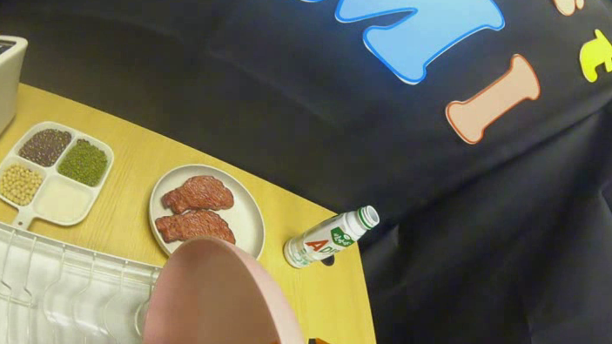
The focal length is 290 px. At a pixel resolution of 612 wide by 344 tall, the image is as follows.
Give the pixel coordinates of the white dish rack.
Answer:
[25, 323]

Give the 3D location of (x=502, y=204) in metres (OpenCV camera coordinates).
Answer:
(0.596, 0.076, 0.715)

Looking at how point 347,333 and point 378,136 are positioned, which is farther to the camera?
point 378,136

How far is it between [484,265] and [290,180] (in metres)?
0.618

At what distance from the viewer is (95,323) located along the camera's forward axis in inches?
7.94

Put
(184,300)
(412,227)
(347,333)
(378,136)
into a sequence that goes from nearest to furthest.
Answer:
(184,300) < (347,333) < (378,136) < (412,227)

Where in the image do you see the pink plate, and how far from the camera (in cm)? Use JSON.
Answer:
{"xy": [208, 323], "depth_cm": 17.2}

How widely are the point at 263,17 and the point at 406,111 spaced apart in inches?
12.78

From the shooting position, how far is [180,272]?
7.59 inches

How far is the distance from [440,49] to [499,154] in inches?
16.30

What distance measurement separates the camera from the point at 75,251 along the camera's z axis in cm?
23.7

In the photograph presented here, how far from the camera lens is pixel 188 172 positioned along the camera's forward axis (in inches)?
17.28

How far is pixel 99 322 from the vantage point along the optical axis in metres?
0.206

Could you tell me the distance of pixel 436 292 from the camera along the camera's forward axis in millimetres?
721

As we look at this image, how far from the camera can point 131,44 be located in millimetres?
342

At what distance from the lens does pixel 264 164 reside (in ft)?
1.924

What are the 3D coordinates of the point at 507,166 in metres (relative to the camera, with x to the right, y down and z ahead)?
(0.592, -0.054, 0.695)

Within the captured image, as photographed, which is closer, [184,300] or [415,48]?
[184,300]

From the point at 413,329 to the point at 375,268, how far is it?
0.900 ft
